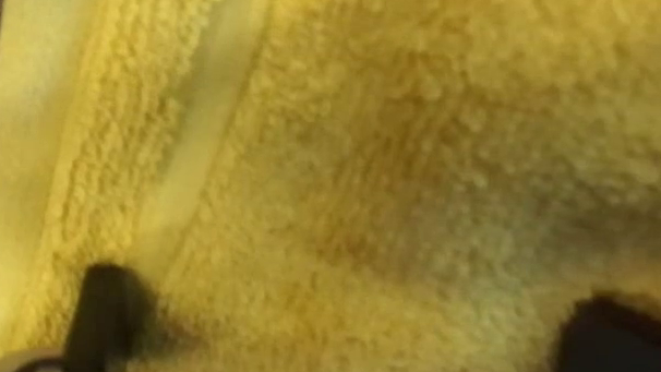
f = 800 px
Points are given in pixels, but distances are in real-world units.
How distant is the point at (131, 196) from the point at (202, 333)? About 30 mm apart.
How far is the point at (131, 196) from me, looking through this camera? It's roughly 146 mm from the lens.
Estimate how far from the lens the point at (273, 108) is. I'd estimate 144 mm.
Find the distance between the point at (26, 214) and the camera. About 147 mm from the camera.
